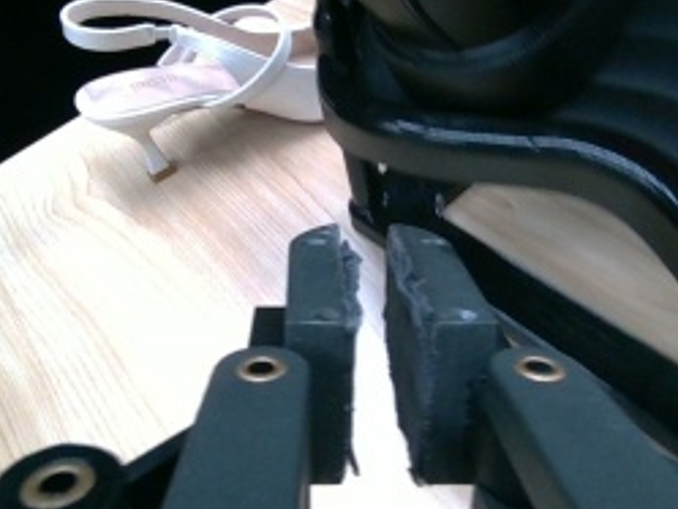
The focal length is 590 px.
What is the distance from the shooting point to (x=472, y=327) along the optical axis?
0.244 feet

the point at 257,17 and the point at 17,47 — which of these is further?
the point at 17,47

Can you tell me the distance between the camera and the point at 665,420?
0.741ft

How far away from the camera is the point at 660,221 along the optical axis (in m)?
0.166

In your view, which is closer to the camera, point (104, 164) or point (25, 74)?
point (104, 164)

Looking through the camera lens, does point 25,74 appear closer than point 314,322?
No

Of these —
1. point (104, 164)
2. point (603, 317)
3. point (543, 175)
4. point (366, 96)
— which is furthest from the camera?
point (104, 164)

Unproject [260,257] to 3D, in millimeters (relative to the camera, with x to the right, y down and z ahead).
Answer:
(-44, 1, 326)

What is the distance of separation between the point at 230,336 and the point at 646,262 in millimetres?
202

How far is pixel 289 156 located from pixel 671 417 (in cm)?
24.7

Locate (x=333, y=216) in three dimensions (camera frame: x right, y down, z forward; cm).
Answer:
(-0.3, -2.2, 33.5)

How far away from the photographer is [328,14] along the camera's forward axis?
232 mm

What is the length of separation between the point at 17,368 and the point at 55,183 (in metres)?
0.147

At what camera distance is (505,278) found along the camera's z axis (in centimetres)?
27.6

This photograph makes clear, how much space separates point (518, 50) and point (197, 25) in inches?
10.00

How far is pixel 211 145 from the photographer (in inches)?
15.57

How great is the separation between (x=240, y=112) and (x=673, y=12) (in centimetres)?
28.5

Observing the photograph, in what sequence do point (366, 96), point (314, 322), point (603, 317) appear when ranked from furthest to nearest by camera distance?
point (603, 317) → point (366, 96) → point (314, 322)

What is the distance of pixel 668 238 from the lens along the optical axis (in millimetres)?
165

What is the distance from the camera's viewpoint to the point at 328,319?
0.245 ft

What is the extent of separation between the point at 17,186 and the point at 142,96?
14.5 cm

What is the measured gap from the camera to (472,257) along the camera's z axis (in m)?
0.287

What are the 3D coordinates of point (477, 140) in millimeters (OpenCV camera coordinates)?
(45, -37, 194)
